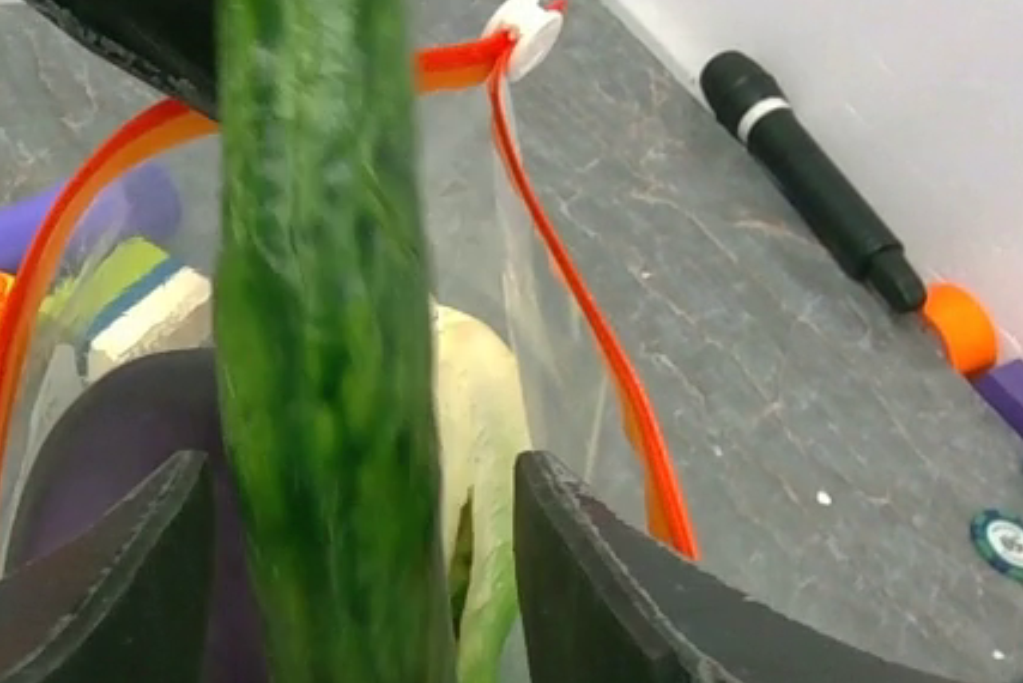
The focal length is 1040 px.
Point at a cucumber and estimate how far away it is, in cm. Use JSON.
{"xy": [336, 351], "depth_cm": 12.6}
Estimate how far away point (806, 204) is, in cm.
64.8
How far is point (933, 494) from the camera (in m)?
0.52
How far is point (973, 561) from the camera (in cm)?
49.3
